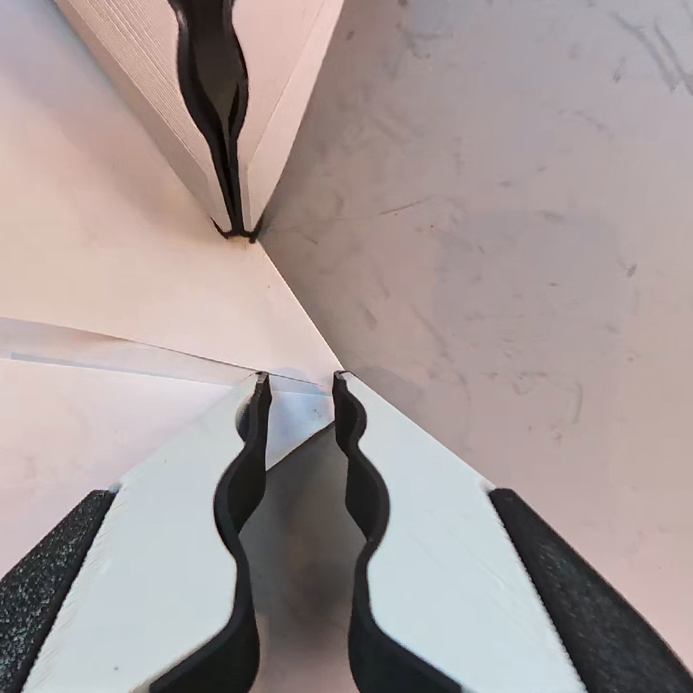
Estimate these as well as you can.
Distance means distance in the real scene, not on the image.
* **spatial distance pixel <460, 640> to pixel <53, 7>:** 19.0cm
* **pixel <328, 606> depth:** 14.7cm
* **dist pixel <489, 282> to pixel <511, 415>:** 3.7cm
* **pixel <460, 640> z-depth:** 6.5cm
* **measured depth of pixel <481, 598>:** 7.2cm
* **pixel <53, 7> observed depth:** 16.3cm
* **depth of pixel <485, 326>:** 15.7cm
